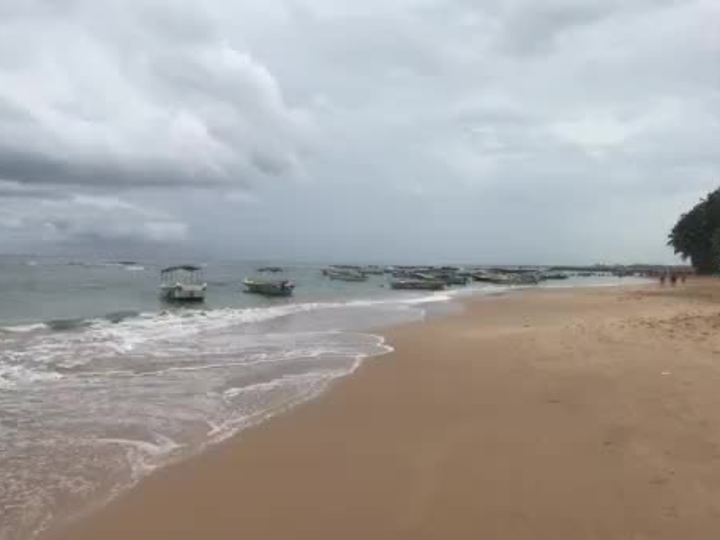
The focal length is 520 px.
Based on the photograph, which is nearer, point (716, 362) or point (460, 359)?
point (716, 362)

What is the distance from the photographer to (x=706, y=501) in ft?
15.2

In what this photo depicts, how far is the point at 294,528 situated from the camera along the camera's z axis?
15.3ft

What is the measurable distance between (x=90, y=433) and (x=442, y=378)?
21.6 ft

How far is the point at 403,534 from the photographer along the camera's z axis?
448 cm

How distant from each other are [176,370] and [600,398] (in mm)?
9333

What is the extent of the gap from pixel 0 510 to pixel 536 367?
961cm

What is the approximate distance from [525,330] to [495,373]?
7.70 m

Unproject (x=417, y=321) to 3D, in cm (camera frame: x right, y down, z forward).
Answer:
(274, 244, 2465)

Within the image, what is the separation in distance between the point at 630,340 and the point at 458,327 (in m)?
7.82

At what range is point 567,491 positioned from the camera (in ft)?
16.6

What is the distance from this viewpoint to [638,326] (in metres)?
16.7

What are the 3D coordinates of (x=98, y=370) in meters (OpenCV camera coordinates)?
(-6.24, 2.41, 12.63)

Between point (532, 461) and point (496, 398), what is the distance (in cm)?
300

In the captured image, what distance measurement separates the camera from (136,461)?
6.59 metres

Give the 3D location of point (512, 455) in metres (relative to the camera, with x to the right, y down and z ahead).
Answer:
(1.81, 2.20, 6.14)

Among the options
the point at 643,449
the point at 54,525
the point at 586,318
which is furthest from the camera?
the point at 586,318

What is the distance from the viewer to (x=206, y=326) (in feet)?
73.7

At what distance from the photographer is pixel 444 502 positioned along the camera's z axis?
5021 millimetres

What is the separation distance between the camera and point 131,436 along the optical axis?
7.57 m

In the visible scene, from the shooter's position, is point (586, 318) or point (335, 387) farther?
point (586, 318)

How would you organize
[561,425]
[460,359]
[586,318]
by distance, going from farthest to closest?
[586,318] → [460,359] → [561,425]

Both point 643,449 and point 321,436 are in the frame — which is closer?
point 643,449
